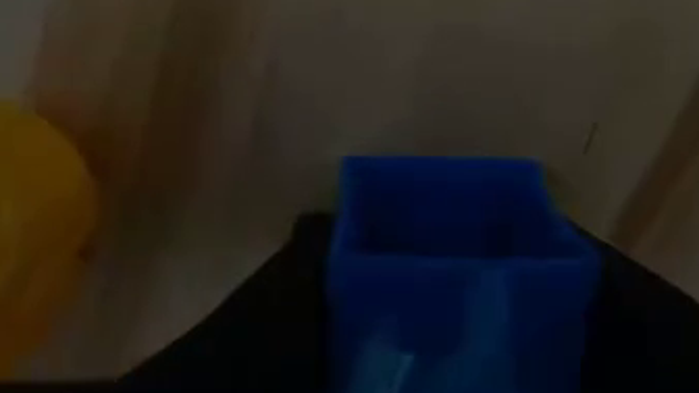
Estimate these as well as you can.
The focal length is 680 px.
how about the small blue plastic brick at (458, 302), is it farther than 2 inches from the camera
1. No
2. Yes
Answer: 2. Yes
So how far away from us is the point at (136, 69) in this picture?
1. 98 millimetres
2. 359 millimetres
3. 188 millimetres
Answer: 1. 98 millimetres
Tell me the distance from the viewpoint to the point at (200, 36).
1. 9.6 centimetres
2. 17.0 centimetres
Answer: 1. 9.6 centimetres
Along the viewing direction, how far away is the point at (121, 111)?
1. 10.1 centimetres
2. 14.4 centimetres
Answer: 1. 10.1 centimetres
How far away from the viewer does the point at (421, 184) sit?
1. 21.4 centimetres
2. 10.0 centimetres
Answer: 2. 10.0 centimetres
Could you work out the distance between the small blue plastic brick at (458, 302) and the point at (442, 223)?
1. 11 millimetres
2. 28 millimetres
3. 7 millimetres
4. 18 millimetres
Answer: 2. 28 millimetres
